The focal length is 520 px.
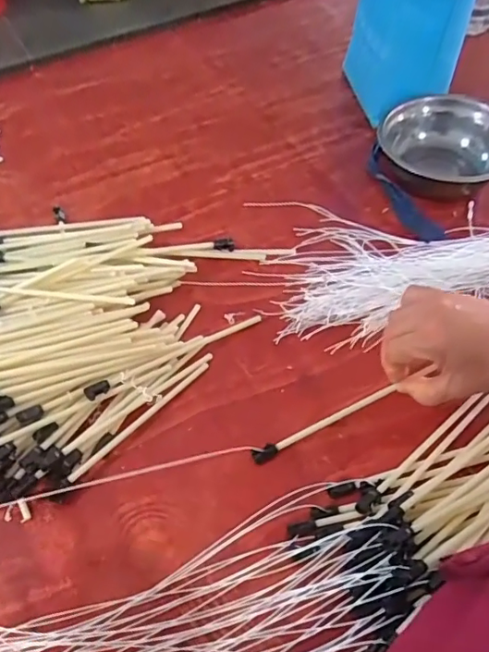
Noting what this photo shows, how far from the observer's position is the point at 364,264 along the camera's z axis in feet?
1.994

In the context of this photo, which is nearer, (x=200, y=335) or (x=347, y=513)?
(x=347, y=513)

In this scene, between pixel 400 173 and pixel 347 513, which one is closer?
pixel 347 513

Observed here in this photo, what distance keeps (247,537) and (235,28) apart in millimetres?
829

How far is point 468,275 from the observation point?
23.21 inches

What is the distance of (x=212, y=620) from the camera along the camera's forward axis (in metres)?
0.363

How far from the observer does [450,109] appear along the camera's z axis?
751mm

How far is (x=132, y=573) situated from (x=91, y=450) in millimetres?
117

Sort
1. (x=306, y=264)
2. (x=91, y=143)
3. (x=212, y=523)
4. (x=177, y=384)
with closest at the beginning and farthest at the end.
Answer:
(x=212, y=523) < (x=177, y=384) < (x=306, y=264) < (x=91, y=143)

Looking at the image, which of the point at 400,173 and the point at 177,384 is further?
the point at 400,173

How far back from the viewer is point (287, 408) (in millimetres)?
491

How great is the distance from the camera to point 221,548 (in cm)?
40.0

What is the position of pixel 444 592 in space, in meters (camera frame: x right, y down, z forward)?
(0.120, 0.162, 0.293)

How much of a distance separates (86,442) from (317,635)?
0.828ft

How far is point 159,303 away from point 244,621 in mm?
326

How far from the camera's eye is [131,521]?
41.6 cm

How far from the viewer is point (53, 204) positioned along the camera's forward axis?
671mm

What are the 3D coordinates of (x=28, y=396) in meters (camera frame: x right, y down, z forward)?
(-0.193, 0.067, 0.447)

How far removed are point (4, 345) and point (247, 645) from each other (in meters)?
0.339

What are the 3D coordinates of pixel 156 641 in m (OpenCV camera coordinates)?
(-0.066, 0.241, 0.350)

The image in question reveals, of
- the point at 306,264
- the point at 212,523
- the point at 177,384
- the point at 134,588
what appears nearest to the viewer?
the point at 134,588

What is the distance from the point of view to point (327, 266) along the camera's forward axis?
61.2 centimetres

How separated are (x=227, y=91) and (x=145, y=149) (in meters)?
0.165
